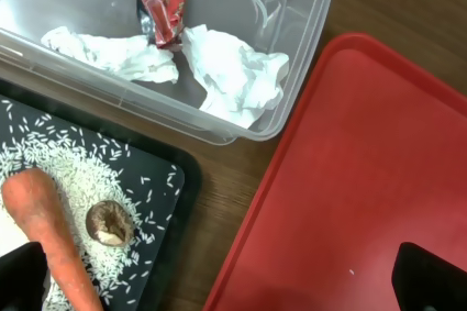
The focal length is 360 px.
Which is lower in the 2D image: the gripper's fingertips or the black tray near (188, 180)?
the gripper's fingertips
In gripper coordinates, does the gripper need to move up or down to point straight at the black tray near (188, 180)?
down
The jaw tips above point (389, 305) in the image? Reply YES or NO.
YES
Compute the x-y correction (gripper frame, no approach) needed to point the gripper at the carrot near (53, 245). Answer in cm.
left by 13.5 centimetres; down by 13.1 centimetres
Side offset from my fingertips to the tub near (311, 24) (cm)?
right by 7.0 centimetres
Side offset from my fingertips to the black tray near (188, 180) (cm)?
left by 3.3 centimetres
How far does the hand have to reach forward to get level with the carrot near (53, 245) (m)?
0.144 metres
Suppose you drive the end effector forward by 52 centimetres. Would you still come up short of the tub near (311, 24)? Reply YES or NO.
NO
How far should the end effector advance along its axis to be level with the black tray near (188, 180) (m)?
0.214 metres
